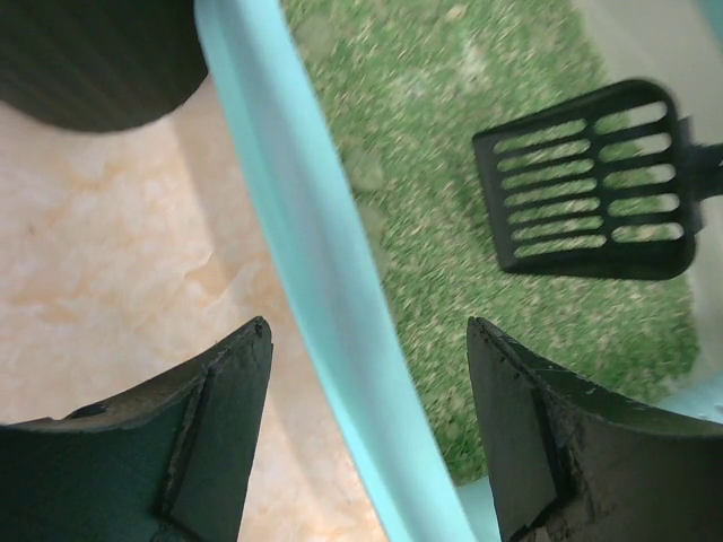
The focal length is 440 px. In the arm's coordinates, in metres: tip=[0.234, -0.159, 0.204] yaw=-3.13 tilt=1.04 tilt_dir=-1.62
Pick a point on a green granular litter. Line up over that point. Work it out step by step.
Green granular litter: pixel (412, 76)
Spot straight below the gripper: (359, 333)
Error right in the picture ≈ 0.051 m
Error up in the picture ≈ 0.212 m
Picture right, in the arm's axes = (cos(yaw), sin(yaw)) = (cos(-3.13), sin(-3.13)) = (-1.000, -0.012)
Picture up, in the arm's axes = (-sin(yaw), cos(yaw)) = (0.012, -1.000)
Move = error right × picture right + error up × picture up = 0.051 × (-1.000, -0.012) + 0.212 × (0.012, -1.000) = (-0.048, -0.213) m
Goal = tip + move = (0.234, -0.159) + (-0.048, -0.213) = (0.186, -0.372) m
Length of the move = √((-0.048)² + (-0.213)²) = 0.218 m
Lined up before moving (within 0.02 m)? 0.218 ≥ 0.02, so no
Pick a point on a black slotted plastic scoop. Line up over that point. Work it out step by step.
Black slotted plastic scoop: pixel (595, 181)
Spot straight below the gripper: (359, 333)
Error right in the picture ≈ 0.131 m
Error up in the picture ≈ 0.083 m
Picture right, in the arm's axes = (cos(yaw), sin(yaw)) = (cos(-3.13), sin(-3.13)) = (-1.000, -0.012)
Picture up, in the arm's axes = (-sin(yaw), cos(yaw)) = (0.012, -1.000)
Move = error right × picture right + error up × picture up = 0.131 × (-1.000, -0.012) + 0.083 × (0.012, -1.000) = (-0.130, -0.085) m
Goal = tip + move = (0.234, -0.159) + (-0.130, -0.085) = (0.104, -0.244) m
Length of the move = √((-0.130)² + (-0.085)²) = 0.155 m
Lined up before moving (within 0.02 m)? 0.155 ≥ 0.02, so no
